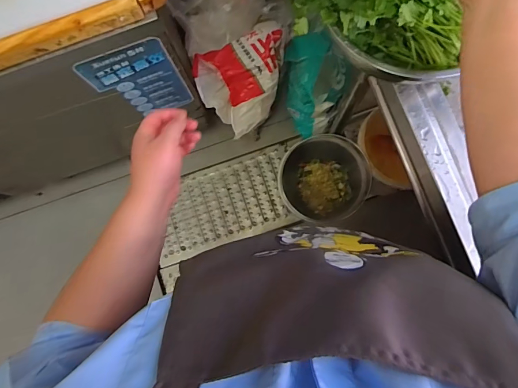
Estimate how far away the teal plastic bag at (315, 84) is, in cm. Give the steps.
Edge pixels: (314, 31), (317, 133)
Real size ≈ 32.5 cm
Apparent size = sqrt((317 - 314)^2 + (133 - 31)^2) = 102 px
Focal length ≈ 380 px
Depth = focal length * real size / apparent size = 380 * 32.5 / 102 = 121.1 cm
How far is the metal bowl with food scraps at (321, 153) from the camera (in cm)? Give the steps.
Edge pixels: (277, 178), (372, 178)
Real size ≈ 27.8 cm
Apparent size = 372 - 277 = 95 px
Depth = focal length * real size / apparent size = 380 * 27.8 / 95 = 111.2 cm
